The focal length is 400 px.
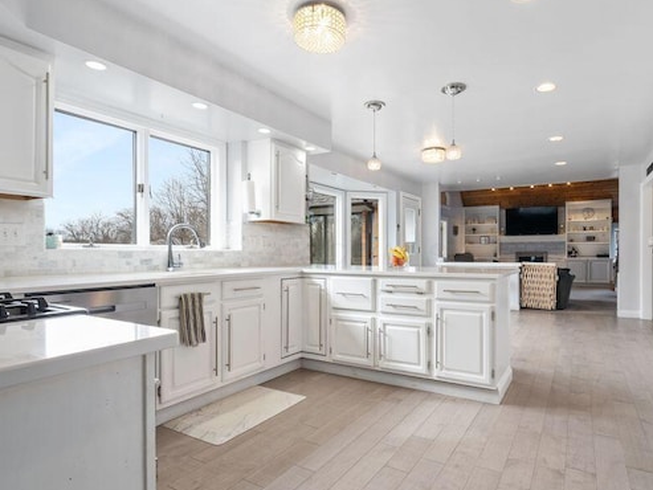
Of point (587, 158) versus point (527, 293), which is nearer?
point (587, 158)

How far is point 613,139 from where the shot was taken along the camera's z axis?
4.89 meters

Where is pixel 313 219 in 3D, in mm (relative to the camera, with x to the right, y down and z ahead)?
(-197, -424, 6642)

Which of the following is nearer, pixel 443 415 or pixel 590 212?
pixel 443 415

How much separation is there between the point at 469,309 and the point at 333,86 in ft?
7.18

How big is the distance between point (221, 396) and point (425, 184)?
6724 mm

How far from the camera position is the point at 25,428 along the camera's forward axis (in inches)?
27.8

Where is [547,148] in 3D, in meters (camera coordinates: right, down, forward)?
(3.20, -1.38, 5.50)

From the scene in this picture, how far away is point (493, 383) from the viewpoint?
268 centimetres

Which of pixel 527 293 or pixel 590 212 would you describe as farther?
pixel 590 212

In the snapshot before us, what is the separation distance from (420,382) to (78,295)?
2.34m

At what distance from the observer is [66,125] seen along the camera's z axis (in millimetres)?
2925

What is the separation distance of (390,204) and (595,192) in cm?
708

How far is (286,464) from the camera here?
6.69 ft

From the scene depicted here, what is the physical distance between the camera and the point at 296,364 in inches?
144

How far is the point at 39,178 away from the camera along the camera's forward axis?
2308 millimetres

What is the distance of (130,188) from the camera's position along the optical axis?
328 centimetres

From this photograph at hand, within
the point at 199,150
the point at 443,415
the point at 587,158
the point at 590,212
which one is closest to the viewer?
the point at 443,415

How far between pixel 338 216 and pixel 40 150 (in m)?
5.08

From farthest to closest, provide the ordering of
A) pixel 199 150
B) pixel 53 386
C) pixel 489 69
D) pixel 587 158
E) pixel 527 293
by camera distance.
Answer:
pixel 527 293
pixel 587 158
pixel 199 150
pixel 489 69
pixel 53 386

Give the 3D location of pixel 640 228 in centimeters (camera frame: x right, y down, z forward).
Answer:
(502, -27, 594)

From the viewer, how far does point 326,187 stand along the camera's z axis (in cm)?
680

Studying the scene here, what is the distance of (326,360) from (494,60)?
2.79m
